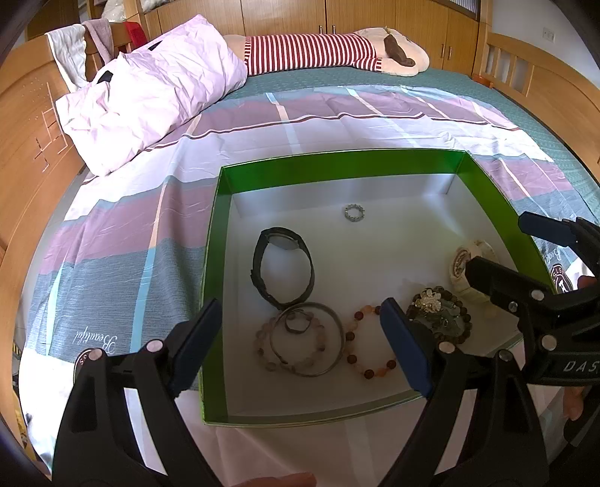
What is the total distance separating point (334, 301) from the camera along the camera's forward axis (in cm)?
19.1

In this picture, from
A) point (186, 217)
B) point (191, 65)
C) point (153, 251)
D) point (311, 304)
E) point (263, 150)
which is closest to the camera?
point (311, 304)

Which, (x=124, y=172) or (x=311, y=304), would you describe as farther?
(x=124, y=172)

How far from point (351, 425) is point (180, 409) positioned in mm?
139

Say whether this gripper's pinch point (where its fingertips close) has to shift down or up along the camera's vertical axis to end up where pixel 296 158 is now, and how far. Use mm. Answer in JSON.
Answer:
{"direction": "up", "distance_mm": 108}

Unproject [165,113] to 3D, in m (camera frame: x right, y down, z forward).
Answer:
(-0.295, -0.275, 0.389)

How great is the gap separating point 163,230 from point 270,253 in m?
0.135

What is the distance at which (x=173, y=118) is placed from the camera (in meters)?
0.407

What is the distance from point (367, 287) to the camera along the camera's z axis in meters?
0.196

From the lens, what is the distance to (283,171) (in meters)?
0.211

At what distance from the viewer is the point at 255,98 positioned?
500mm

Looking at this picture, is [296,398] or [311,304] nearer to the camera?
[296,398]

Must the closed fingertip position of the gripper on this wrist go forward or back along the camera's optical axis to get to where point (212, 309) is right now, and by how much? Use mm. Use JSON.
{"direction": "back", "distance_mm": 36}

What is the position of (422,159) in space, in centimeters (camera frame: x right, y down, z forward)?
(13.2, -8.5, 21.4)

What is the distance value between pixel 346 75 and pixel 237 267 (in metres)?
0.765

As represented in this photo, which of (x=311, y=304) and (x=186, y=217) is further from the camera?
(x=186, y=217)

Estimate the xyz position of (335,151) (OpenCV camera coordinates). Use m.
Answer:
(0.033, -0.080, 0.201)

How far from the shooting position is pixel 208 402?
0.301ft

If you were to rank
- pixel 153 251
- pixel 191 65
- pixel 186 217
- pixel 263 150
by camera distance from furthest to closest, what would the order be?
pixel 191 65 → pixel 263 150 → pixel 186 217 → pixel 153 251

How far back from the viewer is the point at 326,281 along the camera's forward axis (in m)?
0.203

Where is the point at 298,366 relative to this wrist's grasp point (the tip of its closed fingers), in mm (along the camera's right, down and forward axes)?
(-1, 65, 29)

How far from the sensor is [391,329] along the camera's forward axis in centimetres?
9.2

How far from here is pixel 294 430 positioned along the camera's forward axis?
0.128 meters

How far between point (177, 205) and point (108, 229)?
5.32 inches

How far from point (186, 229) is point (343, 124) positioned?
1.053 ft

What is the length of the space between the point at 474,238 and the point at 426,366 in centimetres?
22.7

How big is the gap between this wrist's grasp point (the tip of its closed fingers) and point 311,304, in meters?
0.062
